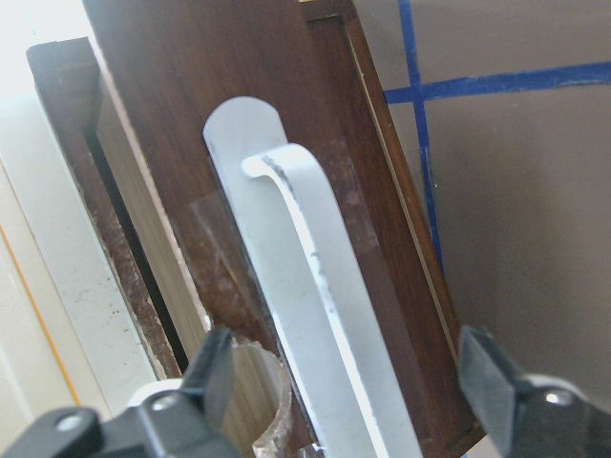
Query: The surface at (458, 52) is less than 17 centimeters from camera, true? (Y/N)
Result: N
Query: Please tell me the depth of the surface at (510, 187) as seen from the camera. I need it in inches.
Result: about 10.0 inches
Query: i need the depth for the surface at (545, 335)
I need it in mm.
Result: about 271 millimeters
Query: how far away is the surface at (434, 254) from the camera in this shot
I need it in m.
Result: about 0.324 meters
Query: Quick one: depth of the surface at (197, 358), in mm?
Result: about 125 millimeters
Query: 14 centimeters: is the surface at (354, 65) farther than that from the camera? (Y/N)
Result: Y
